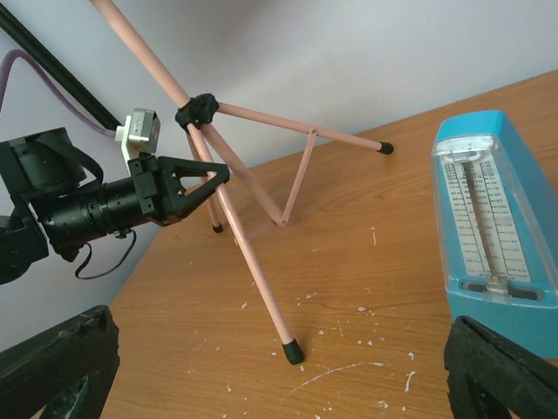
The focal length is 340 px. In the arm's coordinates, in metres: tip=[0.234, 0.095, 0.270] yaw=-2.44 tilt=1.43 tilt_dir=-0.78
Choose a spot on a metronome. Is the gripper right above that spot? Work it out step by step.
Metronome: at (493, 236)
Spot straight below the gripper: below the image
Offset right in the image ≈ 0.082 m
Offset up in the image ≈ 0.118 m
Image right, in the arm's axes = (cos(yaw), sin(yaw)) = (cos(-2.44), sin(-2.44)) = (-0.764, -0.645)
Image up, in the arm's axes = (-sin(yaw), cos(yaw)) = (0.645, -0.764)
Move = offset right × image right + offset up × image up = 0.082 × (-0.764, -0.645) + 0.118 × (0.645, -0.764) = (0.013, -0.143) m
Goal = tip + move = (0.234, 0.095) + (0.013, -0.143) = (0.247, -0.048) m
Length of the move = √(0.013² + (-0.143)²) = 0.144 m
Lined up (within 0.02 m)? 0.144 ≥ 0.02, so no
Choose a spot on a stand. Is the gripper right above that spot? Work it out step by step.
Stand: at (247, 250)
Spot straight below the gripper: below the image
Offset right in the image ≈ -0.139 m
Offset up in the image ≈ 0.226 m
Image right, in the arm's axes = (cos(yaw), sin(yaw)) = (cos(-2.44), sin(-2.44)) = (-0.764, -0.645)
Image up, in the arm's axes = (-sin(yaw), cos(yaw)) = (0.645, -0.764)
Move = offset right × image right + offset up × image up = -0.139 × (-0.764, -0.645) + 0.226 × (0.645, -0.764) = (0.252, -0.083) m
Goal = tip + move = (0.234, 0.095) + (0.252, -0.083) = (0.486, 0.012) m
Length of the move = √(0.252² + (-0.083)²) = 0.265 m
Lined up (within 0.02 m)? 0.265 ≥ 0.02, so no
